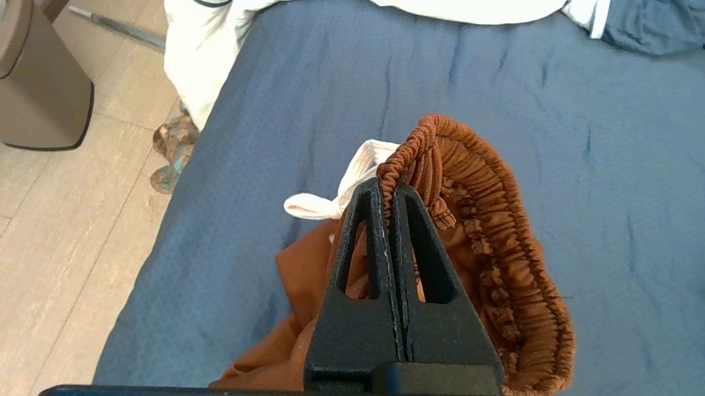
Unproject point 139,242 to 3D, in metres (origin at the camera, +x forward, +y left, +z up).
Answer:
(0.856, 0.508, -0.096)

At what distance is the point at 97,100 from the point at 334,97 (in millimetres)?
924

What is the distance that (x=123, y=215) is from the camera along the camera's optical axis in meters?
0.87

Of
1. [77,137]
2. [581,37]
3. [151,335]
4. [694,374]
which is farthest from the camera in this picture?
[77,137]

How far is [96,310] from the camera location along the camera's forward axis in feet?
2.58

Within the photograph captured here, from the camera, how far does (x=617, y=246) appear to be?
0.40 metres

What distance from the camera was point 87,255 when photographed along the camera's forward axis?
32.44 inches

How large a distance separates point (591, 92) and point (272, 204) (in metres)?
0.43

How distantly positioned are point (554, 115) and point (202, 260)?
42.7 centimetres

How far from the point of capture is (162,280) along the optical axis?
0.972ft

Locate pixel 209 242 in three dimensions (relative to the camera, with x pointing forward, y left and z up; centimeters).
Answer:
(30.9, 12.2, -3.5)

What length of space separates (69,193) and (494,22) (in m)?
0.99

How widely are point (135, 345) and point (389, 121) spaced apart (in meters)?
0.31

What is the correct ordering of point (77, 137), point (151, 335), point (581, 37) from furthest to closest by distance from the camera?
point (77, 137), point (581, 37), point (151, 335)

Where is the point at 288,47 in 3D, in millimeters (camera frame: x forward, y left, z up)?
(382, 67, 166)

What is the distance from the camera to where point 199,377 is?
0.28 meters

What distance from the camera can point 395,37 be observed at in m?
0.41

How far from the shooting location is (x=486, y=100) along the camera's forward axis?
417 millimetres

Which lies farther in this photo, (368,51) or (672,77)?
(672,77)

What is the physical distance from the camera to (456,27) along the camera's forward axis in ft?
1.45

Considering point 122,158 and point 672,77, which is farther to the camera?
point 122,158

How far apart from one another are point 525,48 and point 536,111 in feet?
0.30

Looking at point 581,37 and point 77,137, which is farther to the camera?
point 77,137
